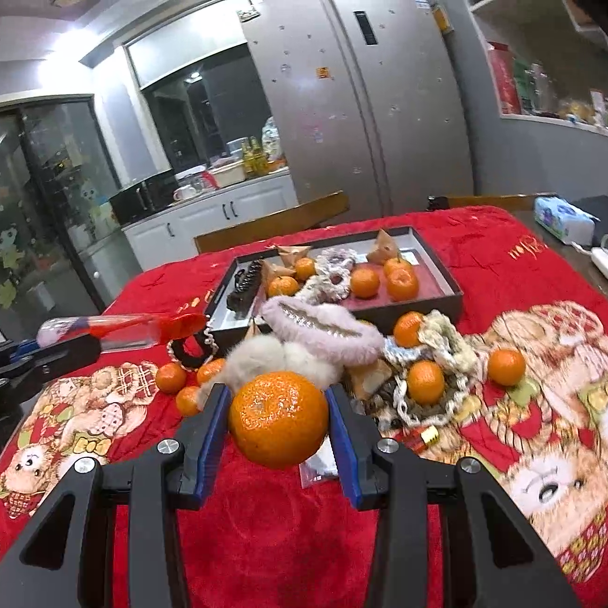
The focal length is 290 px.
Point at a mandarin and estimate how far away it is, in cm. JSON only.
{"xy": [278, 419], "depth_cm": 9.6}
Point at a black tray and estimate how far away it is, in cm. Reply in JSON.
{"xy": [437, 266], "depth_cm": 32.9}
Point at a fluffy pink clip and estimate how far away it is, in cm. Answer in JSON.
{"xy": [320, 335], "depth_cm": 23.8}
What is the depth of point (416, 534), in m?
0.044
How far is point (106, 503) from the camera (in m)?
0.061
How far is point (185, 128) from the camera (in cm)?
185.3
